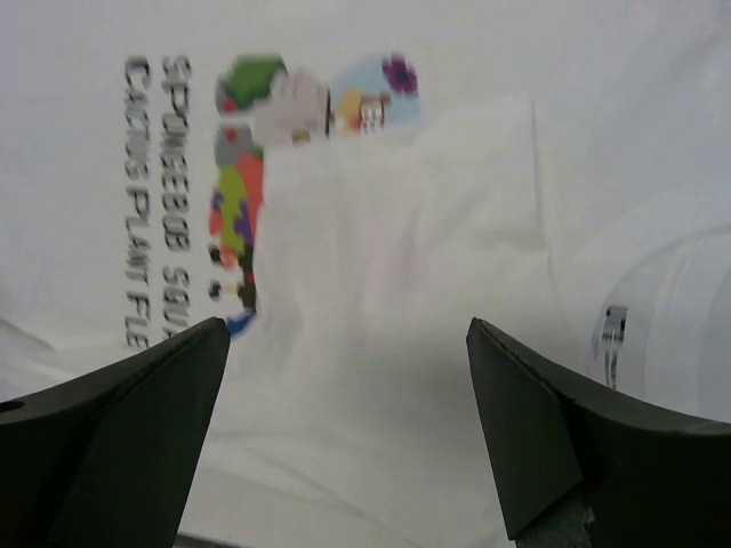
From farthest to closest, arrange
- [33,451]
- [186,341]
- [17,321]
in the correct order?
[17,321] > [186,341] > [33,451]

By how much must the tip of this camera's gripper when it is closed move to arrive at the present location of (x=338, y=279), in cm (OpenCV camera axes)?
(-1.1, -1.8, 14.0)

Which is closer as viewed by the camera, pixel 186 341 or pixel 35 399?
pixel 35 399

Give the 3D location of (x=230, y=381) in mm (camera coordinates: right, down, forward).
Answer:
(-98, 73, 323)

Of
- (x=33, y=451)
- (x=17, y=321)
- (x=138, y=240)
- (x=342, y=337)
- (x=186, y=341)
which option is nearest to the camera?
(x=33, y=451)

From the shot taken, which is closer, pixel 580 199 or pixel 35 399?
pixel 35 399

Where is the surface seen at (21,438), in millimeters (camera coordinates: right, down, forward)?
(-47, 22, 60)

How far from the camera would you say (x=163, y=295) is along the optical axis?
331mm

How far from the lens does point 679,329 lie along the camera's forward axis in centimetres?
23.7

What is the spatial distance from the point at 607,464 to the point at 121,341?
364mm

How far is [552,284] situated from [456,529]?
0.169 m

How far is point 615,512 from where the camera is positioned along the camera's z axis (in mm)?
66

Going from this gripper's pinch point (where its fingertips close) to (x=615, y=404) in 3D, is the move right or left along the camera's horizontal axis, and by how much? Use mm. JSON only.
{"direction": "right", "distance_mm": 51}

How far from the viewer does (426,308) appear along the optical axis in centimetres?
27.5

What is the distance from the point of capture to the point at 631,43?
228 mm

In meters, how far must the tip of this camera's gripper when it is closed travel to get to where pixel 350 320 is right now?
0.142

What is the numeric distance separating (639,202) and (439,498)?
0.701ft

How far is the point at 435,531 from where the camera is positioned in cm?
29.1

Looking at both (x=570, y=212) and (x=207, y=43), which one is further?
(x=207, y=43)

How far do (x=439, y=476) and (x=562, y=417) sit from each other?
0.229 metres

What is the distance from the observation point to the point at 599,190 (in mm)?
241

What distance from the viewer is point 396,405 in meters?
0.289

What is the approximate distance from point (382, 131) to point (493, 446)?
7.98 inches

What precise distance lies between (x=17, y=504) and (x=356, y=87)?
0.854 ft

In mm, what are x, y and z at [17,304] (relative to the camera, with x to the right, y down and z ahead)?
(-297, 20, 378)

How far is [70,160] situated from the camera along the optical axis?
0.342 metres

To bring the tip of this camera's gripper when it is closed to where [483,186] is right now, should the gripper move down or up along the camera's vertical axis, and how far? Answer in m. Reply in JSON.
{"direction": "up", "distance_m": 0.071}
